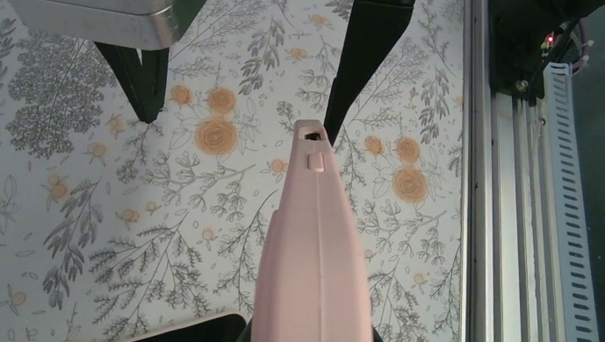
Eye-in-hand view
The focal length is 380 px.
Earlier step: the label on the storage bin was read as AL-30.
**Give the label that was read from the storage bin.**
AL-30

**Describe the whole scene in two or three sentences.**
A pale pink object with a small dark slot near its far end stands out in the middle of the view, above a whitish surface printed with orange flowers and grey leafy sprigs. Black pointed gripper fingers reach in from the top, and part of a dark object with a rounded corner shows at the bottom left. Metal rails and a pale blue perforated strip run along the right side.

**What's the straight distance from the pink phone case at <314, 271> over to the surface at <163, 44>?**
6.4 cm

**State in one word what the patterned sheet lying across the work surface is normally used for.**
Covering

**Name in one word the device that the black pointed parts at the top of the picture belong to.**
Gripper

**From this vantage point, how far off is the pink phone case at <314, 271>?**
6.2 cm

